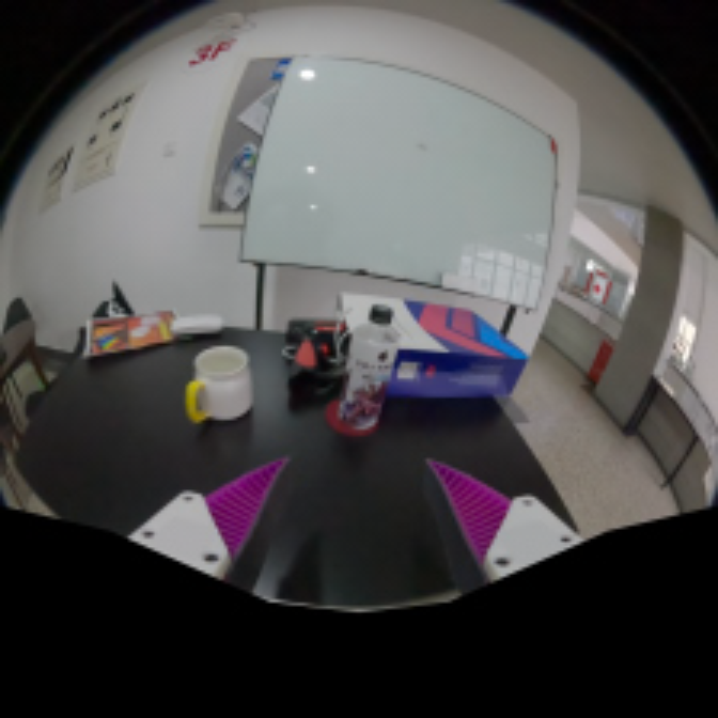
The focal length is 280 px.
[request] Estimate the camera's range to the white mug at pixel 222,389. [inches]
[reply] About 14.1in.
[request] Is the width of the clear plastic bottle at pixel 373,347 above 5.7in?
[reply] Nope.
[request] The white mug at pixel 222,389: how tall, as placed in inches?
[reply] I'd say 3.4in.
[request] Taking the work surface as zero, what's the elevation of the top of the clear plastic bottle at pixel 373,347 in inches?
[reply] Its top is 7.2in up.
